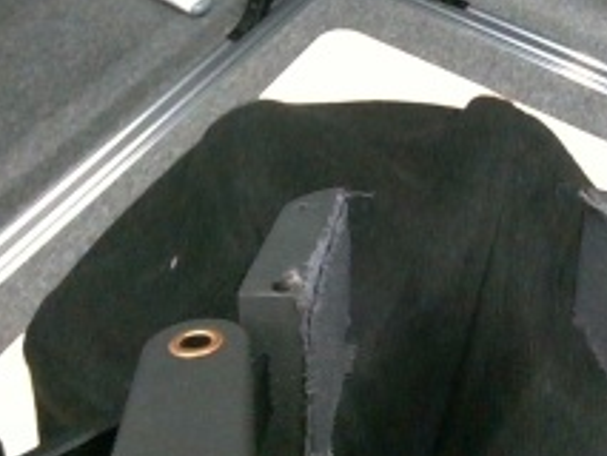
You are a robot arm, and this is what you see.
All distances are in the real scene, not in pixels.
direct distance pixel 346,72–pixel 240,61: 1.0 meters
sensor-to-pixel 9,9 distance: 1.6 meters
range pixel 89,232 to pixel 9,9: 0.7 meters
